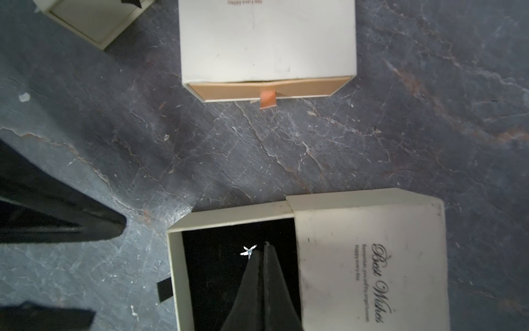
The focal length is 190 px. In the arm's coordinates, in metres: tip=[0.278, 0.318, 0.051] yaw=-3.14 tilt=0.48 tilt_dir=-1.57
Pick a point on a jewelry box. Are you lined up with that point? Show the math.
Jewelry box: pixel (372, 258)
Spot straight below the gripper: (261, 236)
Offset right in the picture ~ 0.059 m
Offset up in the picture ~ 0.003 m
Picture right, in the arm's axes = (cos(yaw), sin(yaw)) = (cos(-3.14), sin(-3.14)) = (-1.000, -0.002)
Picture up, in the arm's axes = (-sin(yaw), cos(yaw)) = (0.002, -1.000)
Move = offset right * picture right + offset up * picture up = 0.059 * (-1.000, -0.002) + 0.003 * (0.002, -1.000) = (-0.059, -0.003) m
New position = tip + move = (0.278, 0.318) + (-0.059, -0.003) = (0.219, 0.315) m
Distance to move = sqrt((-0.059)**2 + (-0.003)**2) = 0.059 m
Lined up (within 0.02 m)? 0.059 >= 0.02, so no
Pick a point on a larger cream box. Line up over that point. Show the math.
Larger cream box: pixel (266, 43)
Spot straight below the gripper: (261, 236)
Offset right in the picture ~ 0.002 m
Offset up in the picture ~ 0.108 m
Picture right, in the arm's axes = (cos(yaw), sin(yaw)) = (cos(-3.14), sin(-3.14)) = (-1.000, -0.002)
Picture up, in the arm's axes = (-sin(yaw), cos(yaw)) = (0.002, -1.000)
Move = offset right * picture right + offset up * picture up = 0.002 * (-1.000, -0.002) + 0.108 * (0.002, -1.000) = (-0.002, -0.108) m
New position = tip + move = (0.278, 0.318) + (-0.002, -0.108) = (0.276, 0.210) m
Distance to move = sqrt((-0.002)**2 + (-0.108)**2) = 0.108 m
Already lined up (within 0.02 m)? 0.108 >= 0.02, so no
